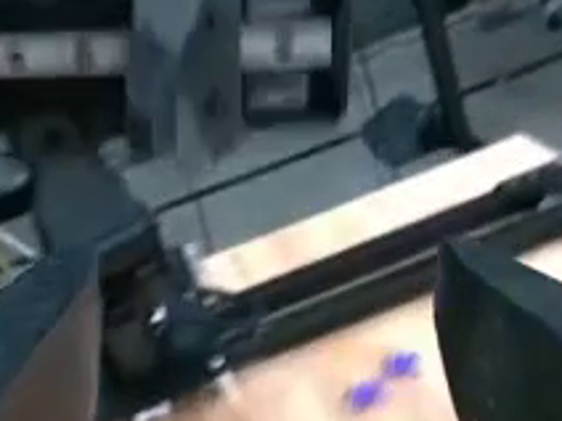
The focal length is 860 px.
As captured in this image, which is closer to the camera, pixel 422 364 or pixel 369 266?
pixel 422 364

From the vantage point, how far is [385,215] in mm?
782

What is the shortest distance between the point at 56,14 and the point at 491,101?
293.0cm

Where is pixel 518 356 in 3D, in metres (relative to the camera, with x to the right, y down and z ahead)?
(0.023, 0.014, 0.088)

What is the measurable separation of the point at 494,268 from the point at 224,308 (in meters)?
0.60

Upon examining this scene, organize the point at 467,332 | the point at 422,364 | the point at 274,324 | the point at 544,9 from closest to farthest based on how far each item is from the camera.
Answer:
the point at 467,332 → the point at 422,364 → the point at 274,324 → the point at 544,9

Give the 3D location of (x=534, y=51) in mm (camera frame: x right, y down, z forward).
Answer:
(967, -620, 3367)

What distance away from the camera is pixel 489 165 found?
81.4 cm

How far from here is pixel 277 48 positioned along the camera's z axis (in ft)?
0.89

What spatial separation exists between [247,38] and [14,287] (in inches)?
7.52

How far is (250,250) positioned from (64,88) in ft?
1.81

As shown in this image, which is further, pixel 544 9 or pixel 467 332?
pixel 544 9

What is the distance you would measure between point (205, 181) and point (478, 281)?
3019 millimetres

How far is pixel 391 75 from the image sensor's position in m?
3.41

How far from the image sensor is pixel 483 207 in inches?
28.50

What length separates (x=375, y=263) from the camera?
0.70 meters

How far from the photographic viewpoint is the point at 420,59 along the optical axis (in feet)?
11.28

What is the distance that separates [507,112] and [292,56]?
109.85 inches

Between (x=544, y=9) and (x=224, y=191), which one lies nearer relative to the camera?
(x=224, y=191)

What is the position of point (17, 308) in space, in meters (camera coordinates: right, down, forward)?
(-0.025, 0.009, 0.081)

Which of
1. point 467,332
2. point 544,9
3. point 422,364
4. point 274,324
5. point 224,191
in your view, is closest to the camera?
point 467,332

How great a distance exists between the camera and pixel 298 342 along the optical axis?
2.152 ft

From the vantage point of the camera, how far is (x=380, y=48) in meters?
3.65
